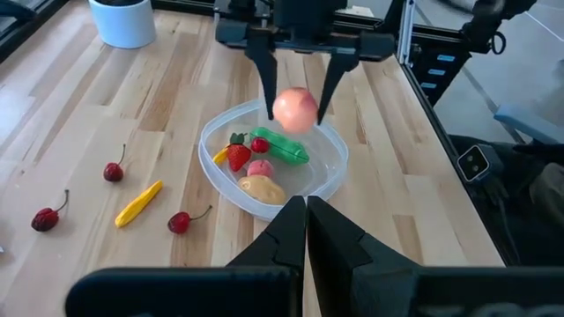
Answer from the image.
If this photo were printed as a transparency, would the cherries appear on the left or right when viewed face-down? right
Suppose a check flags an error unless the cherries sits left of the gripper from the camera's view. Would the check pass? yes
